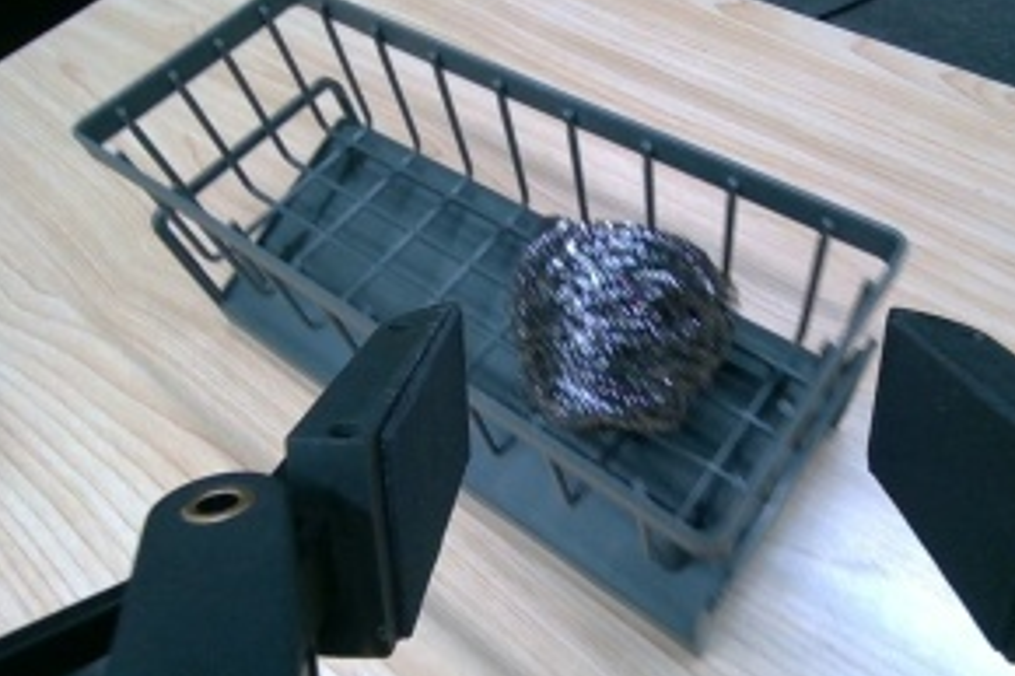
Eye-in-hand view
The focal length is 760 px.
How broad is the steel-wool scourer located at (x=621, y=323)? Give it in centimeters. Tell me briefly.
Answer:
The steel-wool scourer located at (x=621, y=323) is approximately 5.6 centimeters in width.
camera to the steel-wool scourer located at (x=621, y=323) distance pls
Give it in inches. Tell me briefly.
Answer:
The distance between the lens and the steel-wool scourer located at (x=621, y=323) is 7.1 inches.
